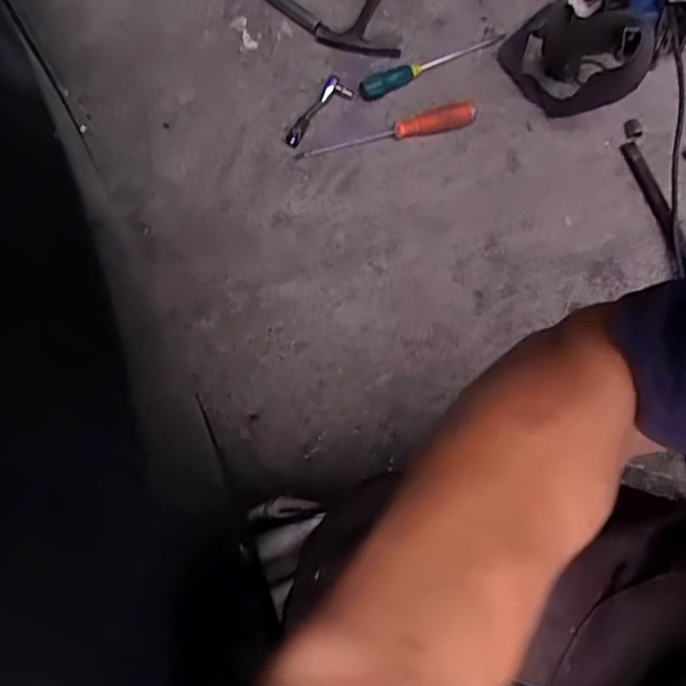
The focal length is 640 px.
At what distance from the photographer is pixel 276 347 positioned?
84.7 cm

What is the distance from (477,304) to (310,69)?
0.439 meters

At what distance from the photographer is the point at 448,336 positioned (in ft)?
2.723

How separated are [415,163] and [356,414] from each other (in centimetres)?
36.4

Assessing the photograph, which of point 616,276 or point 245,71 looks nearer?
point 616,276

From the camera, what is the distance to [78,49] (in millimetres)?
1062

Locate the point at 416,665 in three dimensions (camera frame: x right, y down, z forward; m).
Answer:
(0.018, 0.079, 0.157)

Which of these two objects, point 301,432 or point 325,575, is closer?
point 325,575

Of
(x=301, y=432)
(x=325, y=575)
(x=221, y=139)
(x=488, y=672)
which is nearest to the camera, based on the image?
(x=488, y=672)

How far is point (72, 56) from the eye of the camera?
3.538ft

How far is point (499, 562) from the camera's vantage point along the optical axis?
193 mm

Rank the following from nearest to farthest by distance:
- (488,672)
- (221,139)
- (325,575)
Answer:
(488,672), (325,575), (221,139)

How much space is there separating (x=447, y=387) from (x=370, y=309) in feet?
0.476

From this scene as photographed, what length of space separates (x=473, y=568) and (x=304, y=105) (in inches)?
34.04

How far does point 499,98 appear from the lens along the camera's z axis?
0.899 m

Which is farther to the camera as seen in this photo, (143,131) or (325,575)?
(143,131)

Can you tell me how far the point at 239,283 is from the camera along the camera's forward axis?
0.862 meters

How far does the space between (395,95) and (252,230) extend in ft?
0.940

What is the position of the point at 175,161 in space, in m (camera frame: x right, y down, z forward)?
(-0.251, -0.271, 0.955)

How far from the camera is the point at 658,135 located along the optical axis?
0.884m

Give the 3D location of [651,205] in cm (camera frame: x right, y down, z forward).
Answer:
(41.4, -18.5, 86.0)

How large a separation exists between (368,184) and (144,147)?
1.136ft

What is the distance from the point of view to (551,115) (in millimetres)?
920
